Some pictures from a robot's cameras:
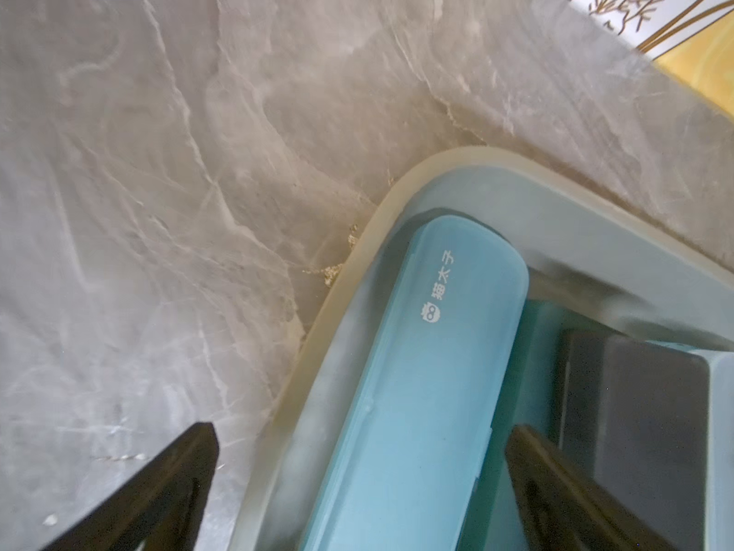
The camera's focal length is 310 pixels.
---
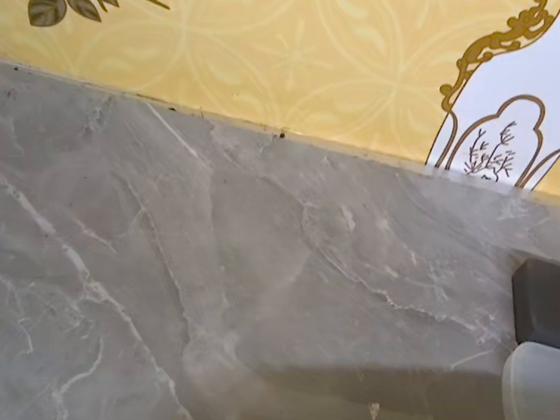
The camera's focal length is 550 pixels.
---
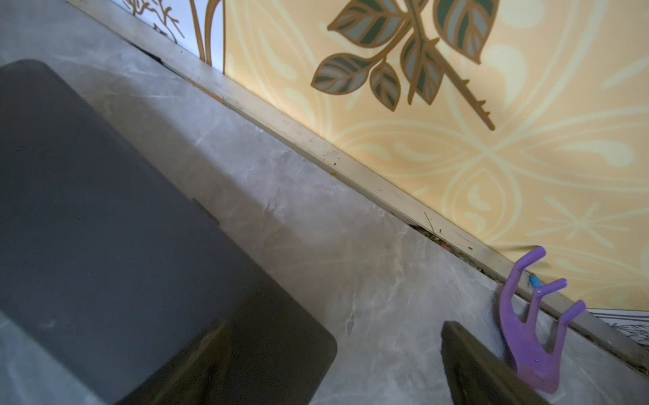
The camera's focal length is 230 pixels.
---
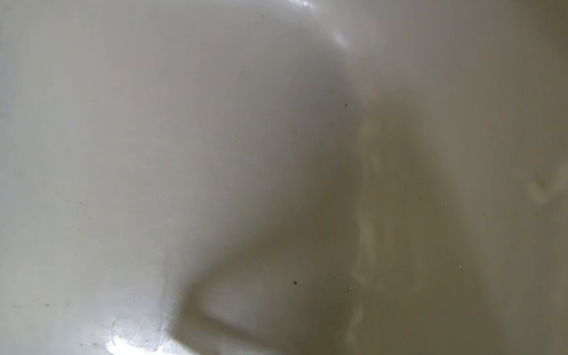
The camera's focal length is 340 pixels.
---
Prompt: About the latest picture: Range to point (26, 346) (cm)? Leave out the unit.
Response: 11.6

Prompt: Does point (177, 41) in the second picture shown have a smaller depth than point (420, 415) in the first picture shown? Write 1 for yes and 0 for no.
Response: 0

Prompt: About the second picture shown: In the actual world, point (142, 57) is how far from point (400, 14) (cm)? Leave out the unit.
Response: 22.4

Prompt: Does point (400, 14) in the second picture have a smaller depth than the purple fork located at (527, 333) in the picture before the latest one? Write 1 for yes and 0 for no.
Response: 0

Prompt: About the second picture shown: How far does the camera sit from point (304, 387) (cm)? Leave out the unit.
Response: 37.0

